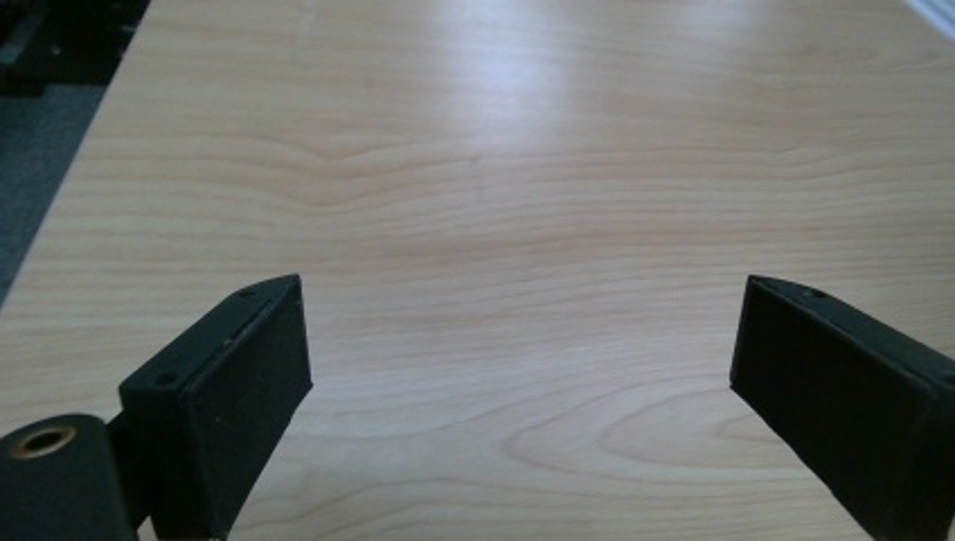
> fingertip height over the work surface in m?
0.045 meters
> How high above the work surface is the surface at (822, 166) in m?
0.000 meters
